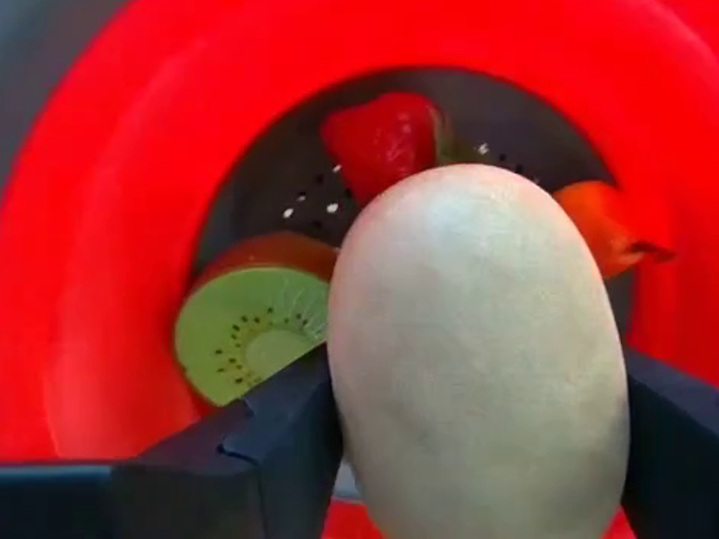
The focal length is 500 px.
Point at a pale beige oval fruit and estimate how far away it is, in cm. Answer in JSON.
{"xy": [475, 347], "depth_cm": 7.0}
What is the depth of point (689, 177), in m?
0.13
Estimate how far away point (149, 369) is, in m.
0.11
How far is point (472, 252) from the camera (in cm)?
7.2
